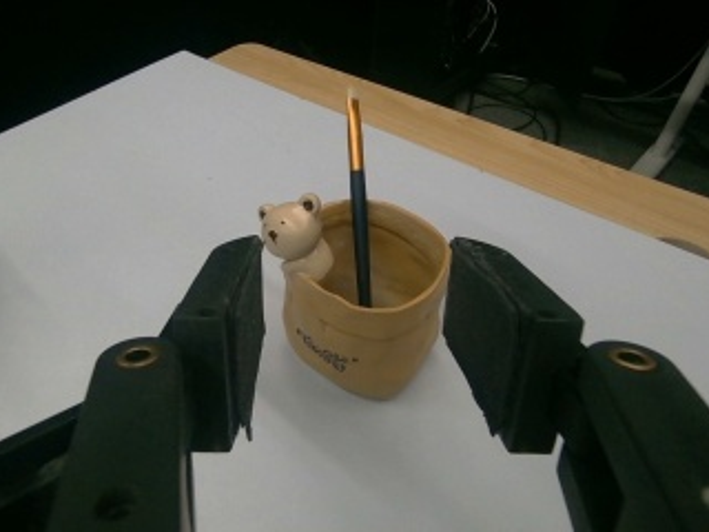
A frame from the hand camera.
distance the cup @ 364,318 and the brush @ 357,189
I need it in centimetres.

6.7

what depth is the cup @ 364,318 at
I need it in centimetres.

20.6

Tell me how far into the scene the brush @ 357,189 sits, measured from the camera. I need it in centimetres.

23.7

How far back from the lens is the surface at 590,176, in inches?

16.6

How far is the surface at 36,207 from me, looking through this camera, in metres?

0.371

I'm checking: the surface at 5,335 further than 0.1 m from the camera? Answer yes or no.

Yes

